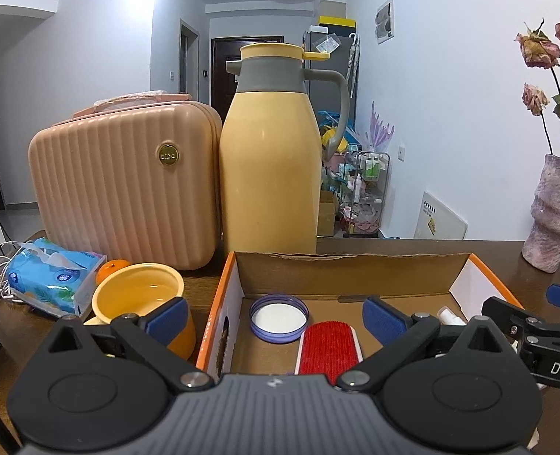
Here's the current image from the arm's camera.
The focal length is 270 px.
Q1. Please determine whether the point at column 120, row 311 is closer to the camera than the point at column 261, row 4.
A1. Yep.

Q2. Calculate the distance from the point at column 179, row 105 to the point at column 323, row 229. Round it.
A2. 1.9 m.

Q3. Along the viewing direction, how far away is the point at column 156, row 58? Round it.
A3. 2.1 m.

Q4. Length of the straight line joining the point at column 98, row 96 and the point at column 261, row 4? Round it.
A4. 2.9 m.

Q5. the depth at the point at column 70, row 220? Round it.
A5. 0.3 m.

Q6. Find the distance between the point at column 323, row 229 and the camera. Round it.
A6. 2.1 m.

